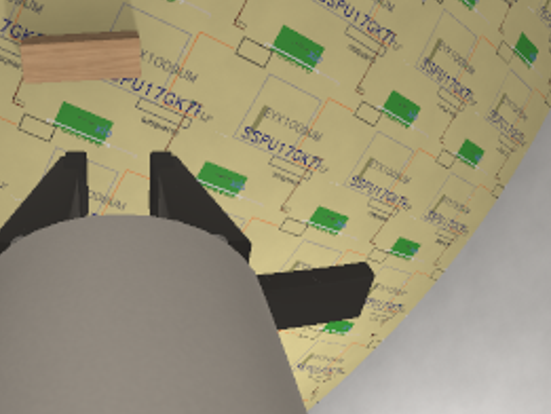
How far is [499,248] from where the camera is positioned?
2.214 feet

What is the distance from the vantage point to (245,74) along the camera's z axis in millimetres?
440

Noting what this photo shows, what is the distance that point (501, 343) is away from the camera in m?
0.62

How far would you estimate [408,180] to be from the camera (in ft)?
1.97

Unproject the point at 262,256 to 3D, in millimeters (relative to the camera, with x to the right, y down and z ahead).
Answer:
(-14, 62, 584)

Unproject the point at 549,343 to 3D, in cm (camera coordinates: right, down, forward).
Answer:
(38.7, 20.4, 55.7)

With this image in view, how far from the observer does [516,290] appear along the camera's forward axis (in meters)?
0.63

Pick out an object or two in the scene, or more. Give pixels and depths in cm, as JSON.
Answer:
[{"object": "block", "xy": [81, 58], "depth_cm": 34.5}]

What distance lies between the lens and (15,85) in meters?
0.37

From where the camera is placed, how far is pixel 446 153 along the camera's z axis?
0.60 m

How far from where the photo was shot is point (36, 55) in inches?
13.01
